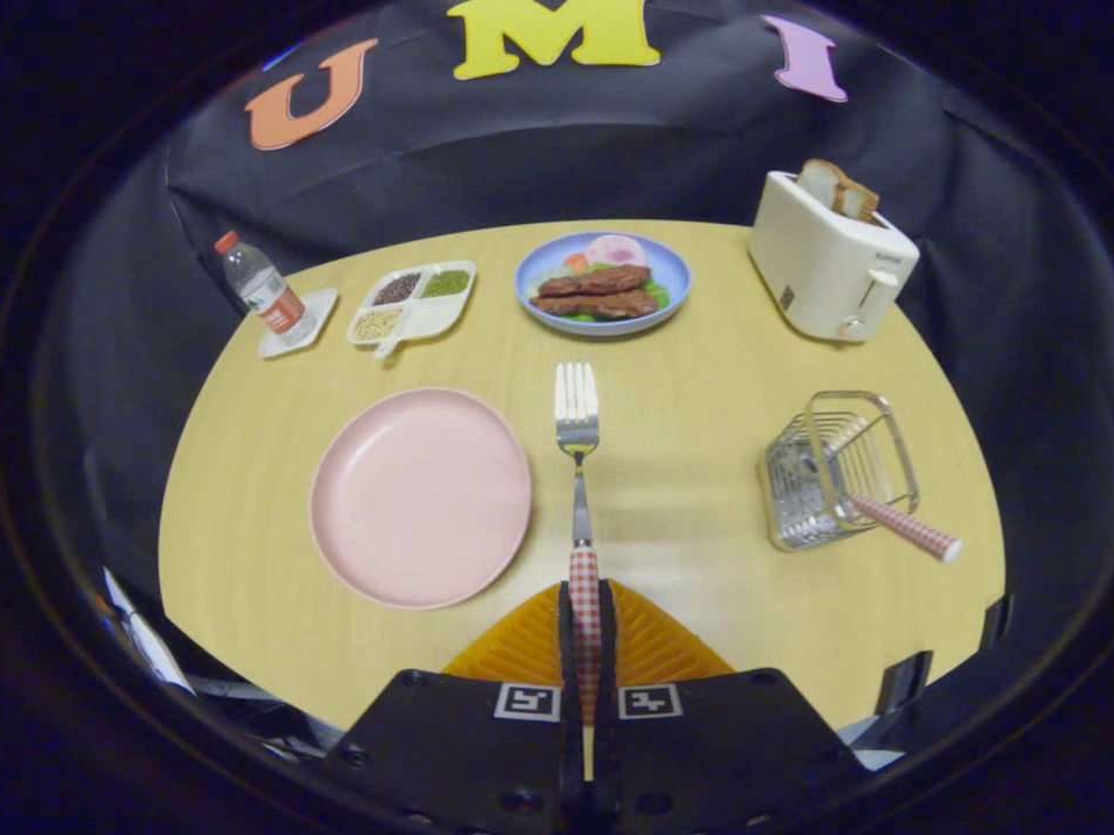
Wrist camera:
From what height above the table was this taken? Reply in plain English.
The camera is 0.283m above the table.

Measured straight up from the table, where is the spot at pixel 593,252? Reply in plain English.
Measured up from the table, the spot at pixel 593,252 is at 0.027m.

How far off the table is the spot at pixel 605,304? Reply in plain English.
Measured up from the table, the spot at pixel 605,304 is at 0.037m.

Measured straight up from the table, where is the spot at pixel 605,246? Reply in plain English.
The spot at pixel 605,246 is 0.031m above the table.

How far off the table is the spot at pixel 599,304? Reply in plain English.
The spot at pixel 599,304 is 0.037m above the table.

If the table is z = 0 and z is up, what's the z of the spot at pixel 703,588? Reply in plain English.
The spot at pixel 703,588 is 0.000m above the table.

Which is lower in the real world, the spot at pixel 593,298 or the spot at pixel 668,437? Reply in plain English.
Of the spot at pixel 593,298 and the spot at pixel 668,437, the spot at pixel 668,437 is lower.

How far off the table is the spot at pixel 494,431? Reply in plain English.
The spot at pixel 494,431 is 0.018m above the table.

